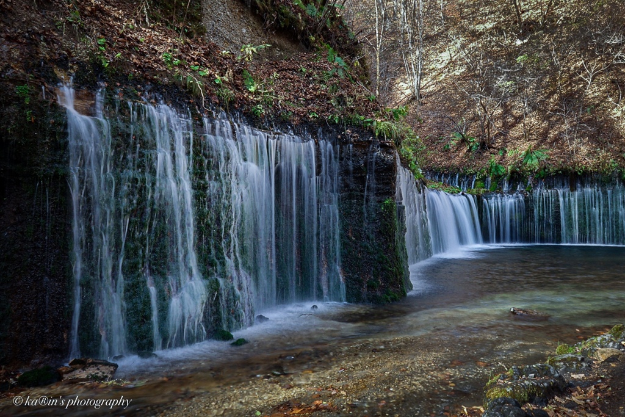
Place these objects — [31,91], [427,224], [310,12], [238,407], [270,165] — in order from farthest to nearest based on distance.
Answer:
[427,224], [310,12], [270,165], [31,91], [238,407]

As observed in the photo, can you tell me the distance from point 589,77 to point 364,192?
20461 millimetres

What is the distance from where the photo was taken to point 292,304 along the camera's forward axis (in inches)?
256

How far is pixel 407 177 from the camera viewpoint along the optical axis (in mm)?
10078

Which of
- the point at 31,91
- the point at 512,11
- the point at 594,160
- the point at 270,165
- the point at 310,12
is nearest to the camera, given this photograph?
the point at 31,91

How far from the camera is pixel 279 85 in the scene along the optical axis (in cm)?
762

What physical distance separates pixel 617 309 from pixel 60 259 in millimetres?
8099

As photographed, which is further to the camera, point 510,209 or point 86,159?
point 510,209

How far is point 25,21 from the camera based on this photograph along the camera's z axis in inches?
176

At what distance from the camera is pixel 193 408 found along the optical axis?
3.12 meters

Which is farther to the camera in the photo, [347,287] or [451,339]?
[347,287]

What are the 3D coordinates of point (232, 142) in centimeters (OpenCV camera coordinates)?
(-121, -100, 570)

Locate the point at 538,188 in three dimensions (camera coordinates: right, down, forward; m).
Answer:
(10.35, -0.92, 17.19)

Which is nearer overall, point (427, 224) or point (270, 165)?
point (270, 165)

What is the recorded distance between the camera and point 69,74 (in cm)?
451

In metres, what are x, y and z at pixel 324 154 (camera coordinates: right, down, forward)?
(0.22, -1.02, 7.04)

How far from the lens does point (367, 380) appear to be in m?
3.54

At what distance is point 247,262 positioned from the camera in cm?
575

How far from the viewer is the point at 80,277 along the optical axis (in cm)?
417

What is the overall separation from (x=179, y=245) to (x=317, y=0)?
363 inches

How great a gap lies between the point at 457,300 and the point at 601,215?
13.5m

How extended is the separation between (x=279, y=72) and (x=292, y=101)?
128 cm

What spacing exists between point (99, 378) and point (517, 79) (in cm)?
2552
